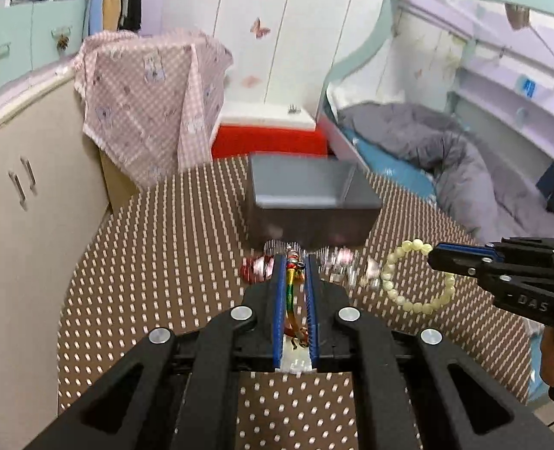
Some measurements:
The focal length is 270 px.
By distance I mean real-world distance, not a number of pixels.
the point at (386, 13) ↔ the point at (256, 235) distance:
71.9 inches
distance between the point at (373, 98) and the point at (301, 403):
76.4 inches
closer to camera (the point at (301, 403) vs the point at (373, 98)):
The point at (301, 403)
